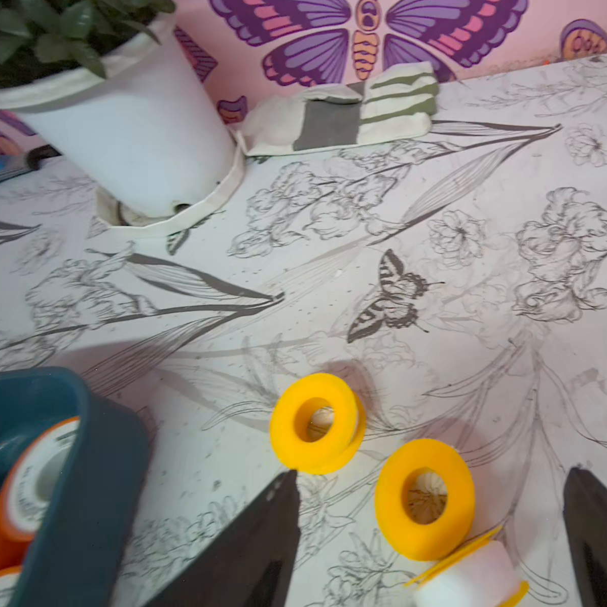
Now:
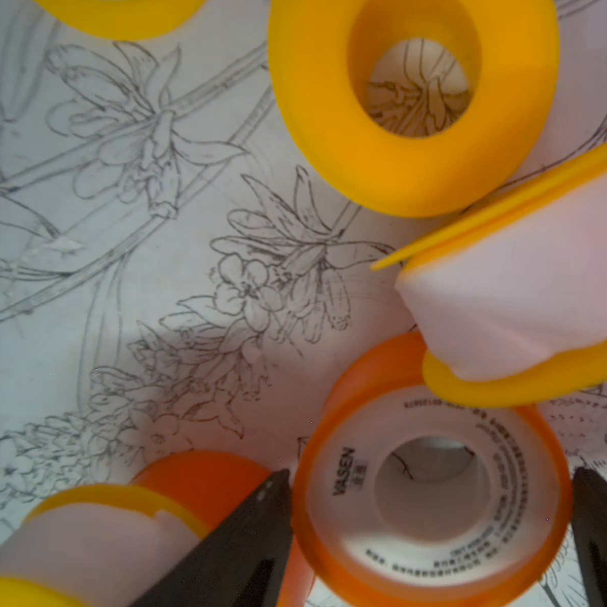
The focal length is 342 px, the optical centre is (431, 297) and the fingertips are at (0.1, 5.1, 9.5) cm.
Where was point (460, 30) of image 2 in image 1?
[443, 474]
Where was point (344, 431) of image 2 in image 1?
out of view
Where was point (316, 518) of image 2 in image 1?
out of view
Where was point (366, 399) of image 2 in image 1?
out of view
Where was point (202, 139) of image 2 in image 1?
[336, 515]
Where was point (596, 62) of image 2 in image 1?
[502, 481]
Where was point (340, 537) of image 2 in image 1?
out of view
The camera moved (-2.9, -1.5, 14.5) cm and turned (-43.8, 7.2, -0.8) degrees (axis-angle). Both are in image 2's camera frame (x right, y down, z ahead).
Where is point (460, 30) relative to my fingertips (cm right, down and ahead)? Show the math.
Match in image 1: (443, 474)
Lens distortion: small, but non-square pixels can throw off triangulation
Estimated depth ≈ 7.6 cm
Right of the camera ≈ 0.6 cm
Down from the camera ≈ -5.5 cm
From the fingertips = (right, down, depth) - fingertips = (0.6, -5.5, 7.6) - (0.1, 5.1, 9.5) = (0.5, -10.6, -1.9) cm
If I closed now, would that point be between the fingertips? no
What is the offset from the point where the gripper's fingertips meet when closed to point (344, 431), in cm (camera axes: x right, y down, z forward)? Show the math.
Match in image 1: out of view, so can't triangulate
Estimated depth ≈ 8.3 cm
Right of the camera ≈ -2.1 cm
Down from the camera ≈ 3.0 cm
From the fingertips = (right, down, depth) - fingertips = (-2.1, 3.0, 8.3) - (0.1, 5.1, 9.5) = (-2.2, -2.1, -1.2) cm
If I closed now, would that point be between the fingertips? no
